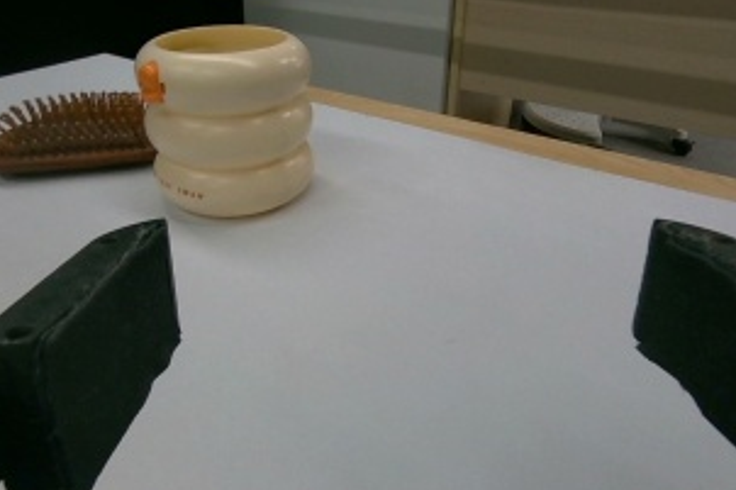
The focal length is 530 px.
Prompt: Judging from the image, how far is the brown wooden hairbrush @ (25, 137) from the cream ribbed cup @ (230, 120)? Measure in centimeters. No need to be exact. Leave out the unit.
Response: 18

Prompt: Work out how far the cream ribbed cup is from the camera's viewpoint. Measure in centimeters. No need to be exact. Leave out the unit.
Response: 29

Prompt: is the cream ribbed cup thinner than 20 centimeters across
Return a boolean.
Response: true

